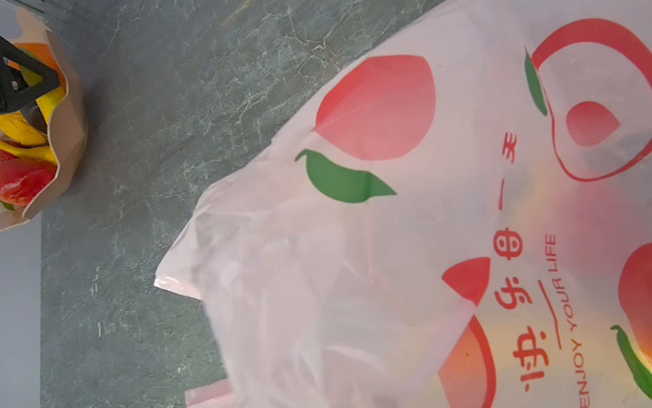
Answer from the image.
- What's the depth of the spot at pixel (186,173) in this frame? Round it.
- The camera is 40 cm from the spot at pixel (186,173).
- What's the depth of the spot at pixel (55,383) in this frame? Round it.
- The camera is 53 cm from the spot at pixel (55,383).
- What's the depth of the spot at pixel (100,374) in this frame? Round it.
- The camera is 47 cm from the spot at pixel (100,374).
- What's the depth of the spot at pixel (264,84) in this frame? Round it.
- The camera is 35 cm from the spot at pixel (264,84).
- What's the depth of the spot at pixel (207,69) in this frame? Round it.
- The camera is 40 cm from the spot at pixel (207,69).
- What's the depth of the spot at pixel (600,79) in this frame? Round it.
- The camera is 19 cm from the spot at pixel (600,79).
